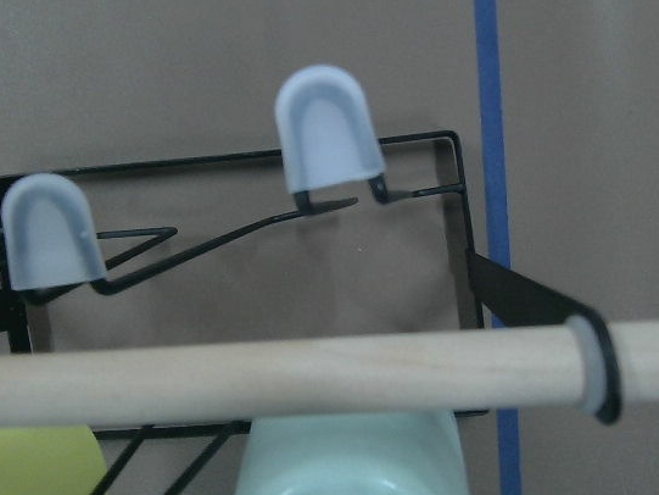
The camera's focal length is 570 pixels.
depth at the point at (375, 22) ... 269 mm
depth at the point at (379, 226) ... 274 mm
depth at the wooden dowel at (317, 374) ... 99 mm
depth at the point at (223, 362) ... 102 mm
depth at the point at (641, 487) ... 268 mm
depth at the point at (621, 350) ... 93 mm
